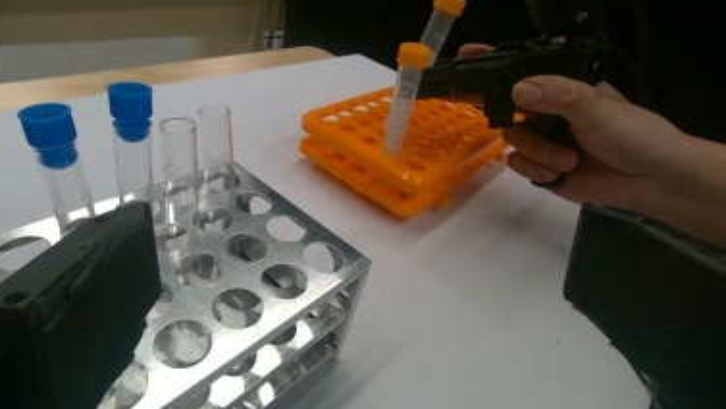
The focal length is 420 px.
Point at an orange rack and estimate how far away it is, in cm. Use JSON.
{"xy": [409, 180], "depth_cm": 30.6}
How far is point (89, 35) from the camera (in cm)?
150.4
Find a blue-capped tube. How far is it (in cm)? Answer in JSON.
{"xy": [129, 95], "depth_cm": 15.3}
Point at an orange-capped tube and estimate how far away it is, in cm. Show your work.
Location: (414, 53)
Opposite edges: (394, 155), (417, 43)
Span in pixels = sqrt((417 - 394)^2 + (155 - 43)^2) = 114 px
Actual span ≈ 8.1 cm
Depth = focal length * actual span / span in pixels = 420 * 8.1 / 114 = 29.8 cm
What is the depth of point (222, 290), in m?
0.16
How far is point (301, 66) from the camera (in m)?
0.59
